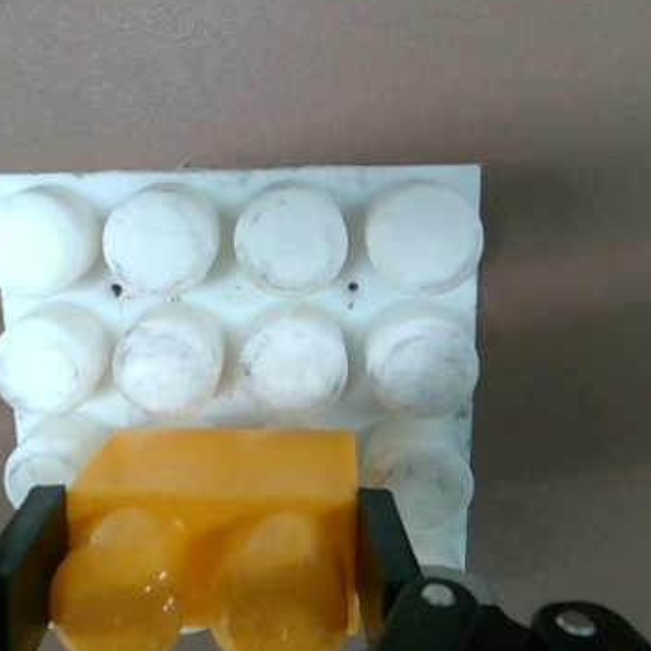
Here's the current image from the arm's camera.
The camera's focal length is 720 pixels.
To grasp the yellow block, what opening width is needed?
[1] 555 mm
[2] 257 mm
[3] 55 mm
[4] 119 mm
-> [3] 55 mm
